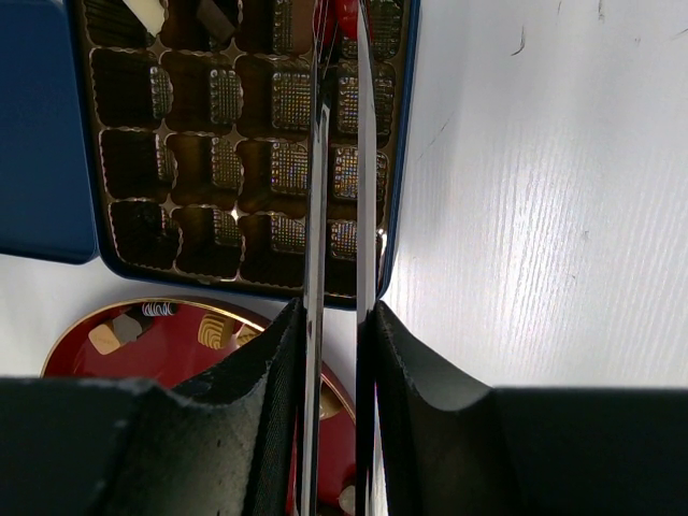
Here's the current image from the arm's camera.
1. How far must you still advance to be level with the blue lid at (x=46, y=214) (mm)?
153mm
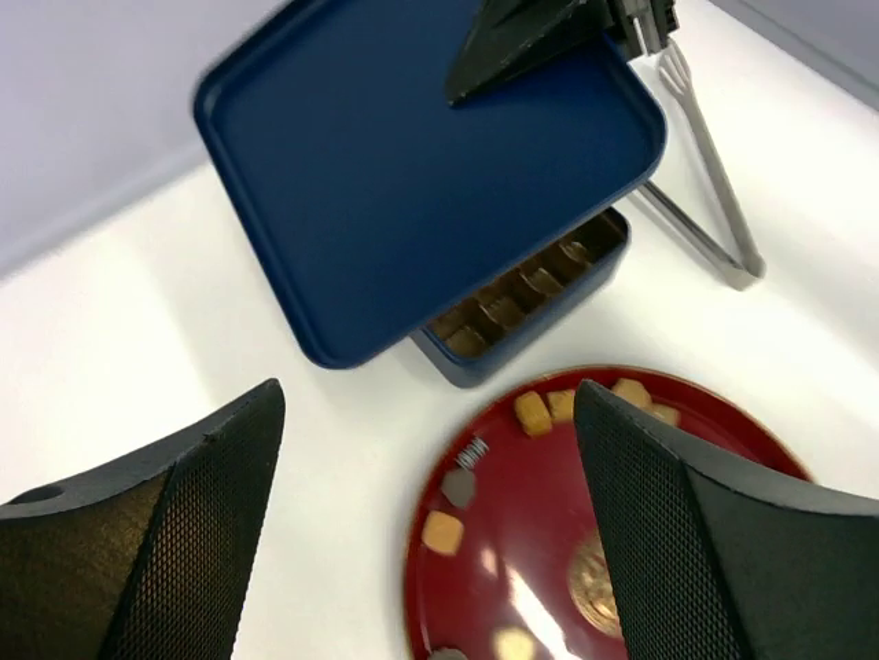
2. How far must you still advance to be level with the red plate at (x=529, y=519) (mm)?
64mm
